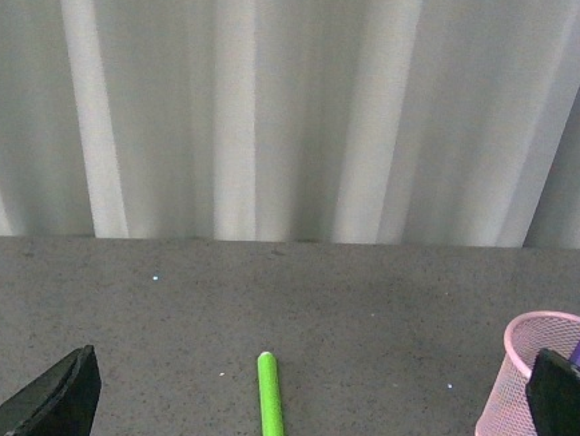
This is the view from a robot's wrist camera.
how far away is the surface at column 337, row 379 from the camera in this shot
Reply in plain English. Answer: The camera's distance to the surface at column 337, row 379 comes out to 45.3 cm.
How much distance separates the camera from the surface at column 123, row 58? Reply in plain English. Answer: The photo places the surface at column 123, row 58 at a depth of 53.5 cm.
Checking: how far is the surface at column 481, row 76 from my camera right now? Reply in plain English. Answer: The distance between the lens and the surface at column 481, row 76 is 61.4 cm.
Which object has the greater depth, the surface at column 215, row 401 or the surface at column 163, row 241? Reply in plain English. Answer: Between the surface at column 215, row 401 and the surface at column 163, row 241, the greater distance from the camera belongs to the surface at column 163, row 241.
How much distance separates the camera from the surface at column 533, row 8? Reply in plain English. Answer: As far as I can tell, the surface at column 533, row 8 is 55.6 cm from the camera.
